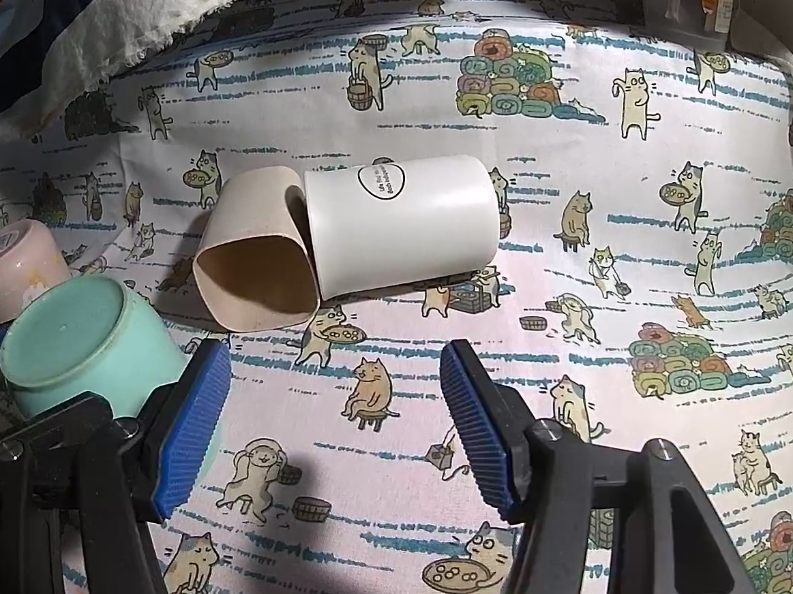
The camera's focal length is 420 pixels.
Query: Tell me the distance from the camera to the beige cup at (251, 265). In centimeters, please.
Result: 28.0 centimeters
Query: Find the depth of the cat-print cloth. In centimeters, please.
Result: 23.4 centimeters
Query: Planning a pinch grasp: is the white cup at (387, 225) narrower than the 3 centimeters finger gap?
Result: no
